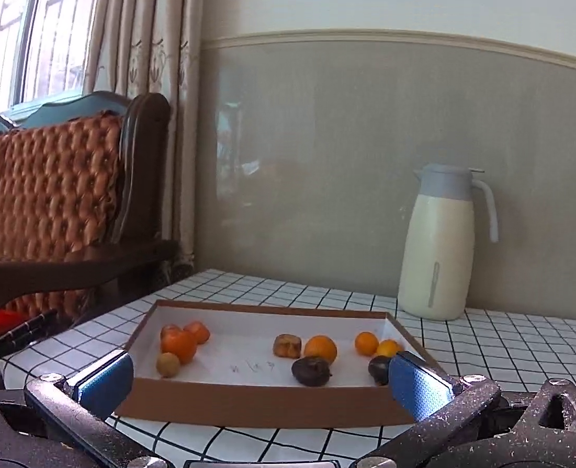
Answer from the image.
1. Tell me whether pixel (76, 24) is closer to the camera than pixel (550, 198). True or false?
False
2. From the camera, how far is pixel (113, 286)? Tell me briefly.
The range from the camera to pixel (113, 286) is 71.4 cm.
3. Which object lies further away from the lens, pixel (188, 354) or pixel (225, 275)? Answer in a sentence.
In terms of distance to the camera, between pixel (188, 354) and pixel (225, 275) the larger belongs to pixel (225, 275).
